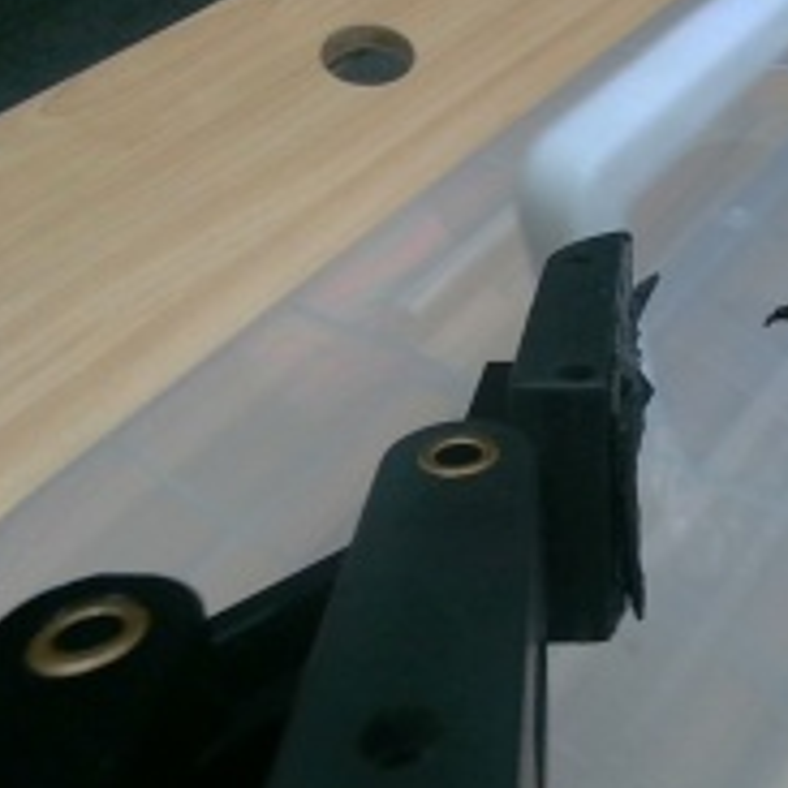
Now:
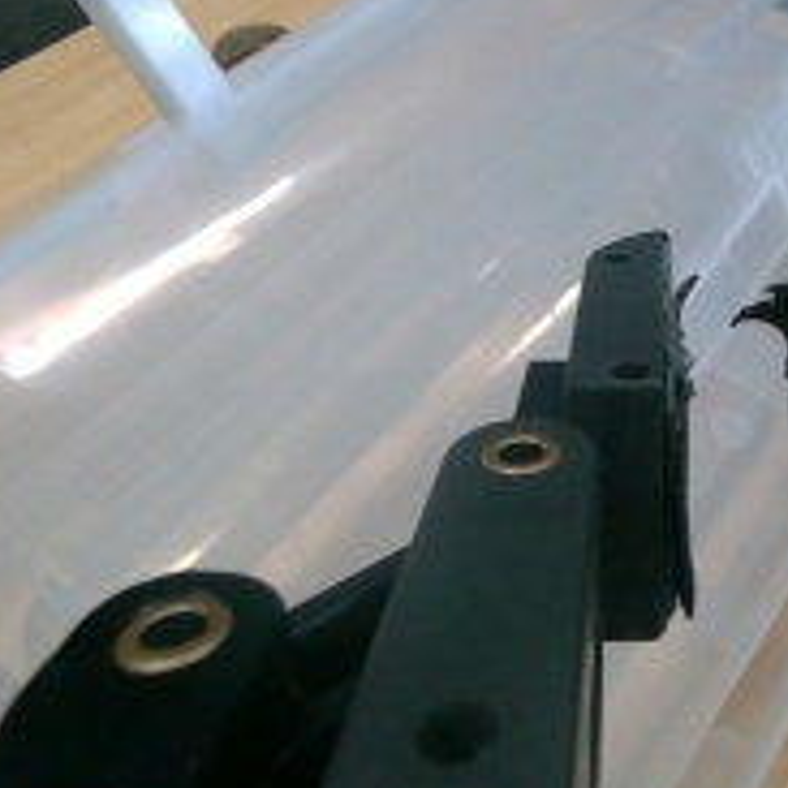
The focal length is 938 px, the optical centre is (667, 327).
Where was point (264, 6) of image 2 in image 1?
[372, 5]
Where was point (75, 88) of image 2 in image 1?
[178, 85]
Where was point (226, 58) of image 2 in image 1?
[334, 60]
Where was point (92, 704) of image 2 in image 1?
on the gripper
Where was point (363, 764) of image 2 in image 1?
on the gripper
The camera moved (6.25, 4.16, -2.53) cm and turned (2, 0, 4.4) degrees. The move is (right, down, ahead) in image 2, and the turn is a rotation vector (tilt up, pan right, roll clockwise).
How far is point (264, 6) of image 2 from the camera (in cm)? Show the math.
Match in image 1: (372, 5)
Lens distortion: small
Corrected for the turn = (372, 5) rotated by (-2, 0, -4.4) degrees = (353, 64)
Disparity in x = 353 − 264 = 89 px
Pixels from centre = 353 − 667 = -314 px
Depth = (focal length × move right − pixels from centre × move ahead) ÷ disparity = (938 × 6.25 − (-314) × (-2.53)) ÷ 89 = (5862.5 − 794.42) ÷ 89 = 5068.08 ÷ 89 = 56.9 cm
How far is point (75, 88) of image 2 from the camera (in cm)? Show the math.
Match in image 1: (178, 85)
Lens distortion: small
Corrected for the turn = (178, 85) rotated by (-2, 0, -4.4) degrees = (166, 157)
Disparity in x = 166 − 75 = 91 px
Pixels from centre = 166 − 667 = -501 px
Depth = (focal length × move right − pixels from centre × move ahead) ÷ disparity = (938 × 6.25 − (-501) × (-2.53)) ÷ 91 = (5862.5 − 1267.53) ÷ 91 = 4594.97 ÷ 91 = 50.5 cm
